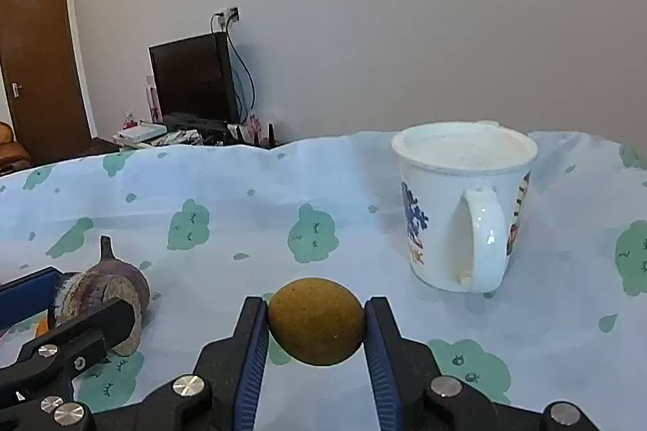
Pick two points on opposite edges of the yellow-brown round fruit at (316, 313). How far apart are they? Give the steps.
Actual size ≈ 2.6 cm
Endpoints: (316, 278), (316, 366)
Apparent size = 366 − 278 = 88 px
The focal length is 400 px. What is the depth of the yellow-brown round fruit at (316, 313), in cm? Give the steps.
Distance from the camera = focal length × actual size ÷ apparent size = 400 × 2.6 ÷ 88 = 11.8 cm
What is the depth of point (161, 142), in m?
1.989
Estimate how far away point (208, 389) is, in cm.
7.6
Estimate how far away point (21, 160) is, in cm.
277.8
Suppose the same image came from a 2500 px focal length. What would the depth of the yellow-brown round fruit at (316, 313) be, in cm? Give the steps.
Distance from the camera = focal length × actual size ÷ apparent size = 2500 × 2.6 ÷ 88 = 73.9 cm
